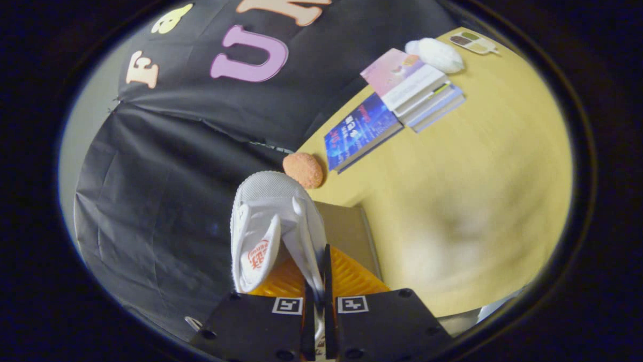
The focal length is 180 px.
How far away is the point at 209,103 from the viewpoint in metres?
0.678

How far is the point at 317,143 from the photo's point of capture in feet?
2.446

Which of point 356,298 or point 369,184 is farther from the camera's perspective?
point 369,184

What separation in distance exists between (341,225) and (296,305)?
0.297m

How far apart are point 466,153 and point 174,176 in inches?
40.33

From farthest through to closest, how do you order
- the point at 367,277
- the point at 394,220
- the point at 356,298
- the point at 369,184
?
the point at 369,184 → the point at 394,220 → the point at 367,277 → the point at 356,298

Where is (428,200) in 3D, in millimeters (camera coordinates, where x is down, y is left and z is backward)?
(45, -215, -304)

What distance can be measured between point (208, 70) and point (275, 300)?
926 mm

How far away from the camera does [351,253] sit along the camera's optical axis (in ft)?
1.043

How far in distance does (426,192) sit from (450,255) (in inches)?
6.09

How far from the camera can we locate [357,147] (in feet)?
1.555

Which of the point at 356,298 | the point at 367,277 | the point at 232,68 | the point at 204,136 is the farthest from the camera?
the point at 204,136

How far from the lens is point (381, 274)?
330 mm

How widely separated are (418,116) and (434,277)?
38.5cm

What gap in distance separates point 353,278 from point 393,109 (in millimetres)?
358

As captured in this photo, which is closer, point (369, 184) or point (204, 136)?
point (369, 184)

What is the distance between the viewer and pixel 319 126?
2.996 feet

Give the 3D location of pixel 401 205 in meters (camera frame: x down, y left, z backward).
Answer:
(0.062, -0.176, -0.355)

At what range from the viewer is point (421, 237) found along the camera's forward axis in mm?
293

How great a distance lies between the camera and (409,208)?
0.338 metres

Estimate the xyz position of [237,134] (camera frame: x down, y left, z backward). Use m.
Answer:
(-0.302, 0.476, -0.891)

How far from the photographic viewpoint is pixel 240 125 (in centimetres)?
84.0

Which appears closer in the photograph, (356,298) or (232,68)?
(356,298)
